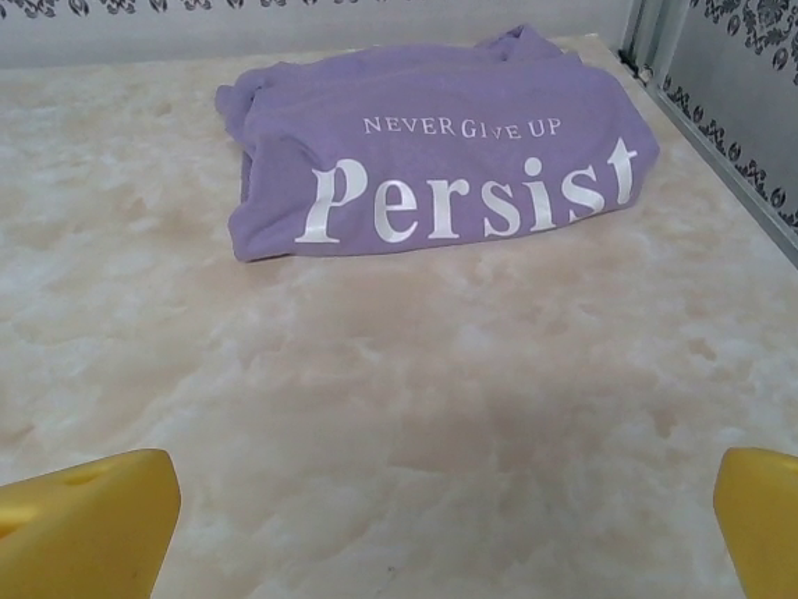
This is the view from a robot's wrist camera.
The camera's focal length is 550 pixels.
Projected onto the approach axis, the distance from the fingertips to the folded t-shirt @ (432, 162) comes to 22 cm.
